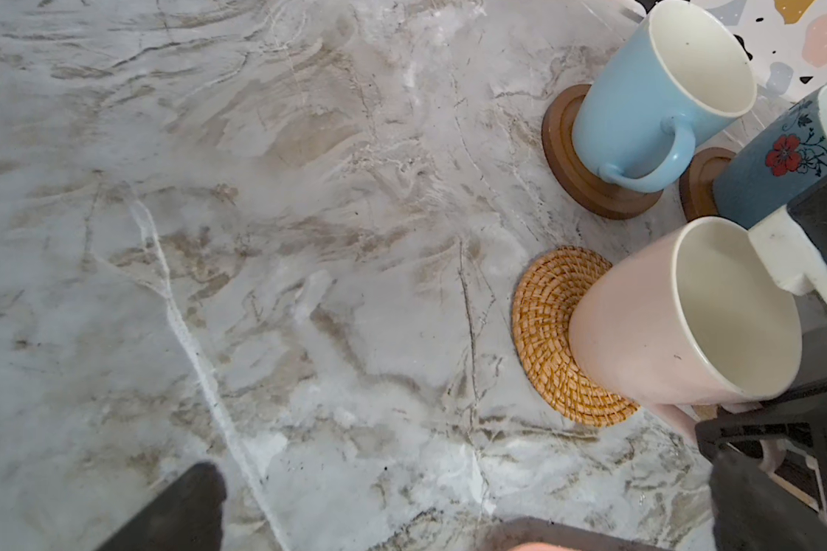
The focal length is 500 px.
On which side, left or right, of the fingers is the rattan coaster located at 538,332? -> right
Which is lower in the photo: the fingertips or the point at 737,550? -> the point at 737,550
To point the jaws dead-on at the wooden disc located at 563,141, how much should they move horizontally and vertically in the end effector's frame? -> 7.4 cm to the right, 4.2 cm down
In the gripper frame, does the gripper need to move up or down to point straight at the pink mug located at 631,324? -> down
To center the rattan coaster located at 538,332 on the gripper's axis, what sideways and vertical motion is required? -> 4.5 cm to the right, 11.6 cm down
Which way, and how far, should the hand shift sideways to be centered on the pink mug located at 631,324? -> 8.0 cm to the right
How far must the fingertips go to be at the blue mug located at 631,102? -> 25.8 cm
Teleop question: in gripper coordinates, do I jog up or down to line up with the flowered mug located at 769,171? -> down
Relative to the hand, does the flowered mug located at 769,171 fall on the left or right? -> right
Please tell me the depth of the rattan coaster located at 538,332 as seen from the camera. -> 30.4 cm
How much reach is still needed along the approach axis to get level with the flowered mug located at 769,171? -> 26.5 cm
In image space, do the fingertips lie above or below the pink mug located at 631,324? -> below
